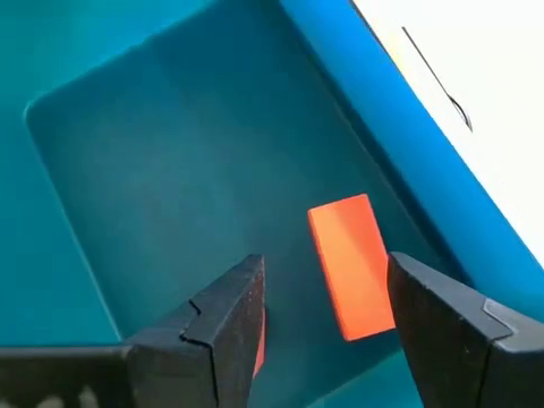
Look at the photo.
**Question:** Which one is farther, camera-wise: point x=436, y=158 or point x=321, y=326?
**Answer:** That would be point x=321, y=326.

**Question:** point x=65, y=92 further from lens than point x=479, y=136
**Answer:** Yes

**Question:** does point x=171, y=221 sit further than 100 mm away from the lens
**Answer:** Yes

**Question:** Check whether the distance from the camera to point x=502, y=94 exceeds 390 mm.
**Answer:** No

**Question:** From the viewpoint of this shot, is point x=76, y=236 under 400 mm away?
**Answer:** Yes

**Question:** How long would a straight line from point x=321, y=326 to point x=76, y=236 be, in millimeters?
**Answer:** Around 146 mm.

